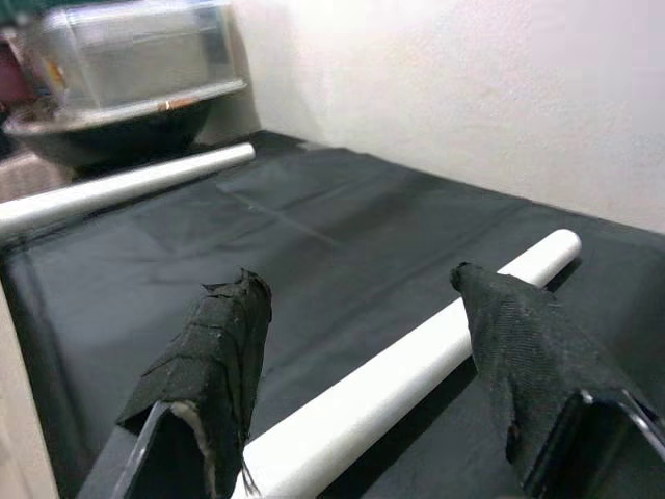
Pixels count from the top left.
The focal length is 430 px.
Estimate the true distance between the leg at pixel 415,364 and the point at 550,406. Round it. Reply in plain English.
The direct distance between the leg at pixel 415,364 and the point at 550,406 works out to 20 cm.
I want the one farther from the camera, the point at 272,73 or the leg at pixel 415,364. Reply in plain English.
Looking at the point at 272,73 and the leg at pixel 415,364, the one further back is the point at 272,73.
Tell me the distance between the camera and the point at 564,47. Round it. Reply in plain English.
The camera sees the point at 564,47 at a depth of 43 cm.
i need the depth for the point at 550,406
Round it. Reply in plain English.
In camera coordinates, the point at 550,406 has a depth of 6 cm.
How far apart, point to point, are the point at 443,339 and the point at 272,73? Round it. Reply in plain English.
The real-world distance between the point at 443,339 and the point at 272,73 is approximately 68 cm.
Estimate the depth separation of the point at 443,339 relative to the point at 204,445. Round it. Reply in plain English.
In this image, the point at 443,339 is behind the point at 204,445 by roughly 21 cm.
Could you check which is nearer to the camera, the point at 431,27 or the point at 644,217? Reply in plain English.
Of the point at 431,27 and the point at 644,217, the one in front from the camera's view is the point at 644,217.
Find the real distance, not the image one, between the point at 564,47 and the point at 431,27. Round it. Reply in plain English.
As the crow flies, the point at 564,47 to the point at 431,27 is 17 cm.
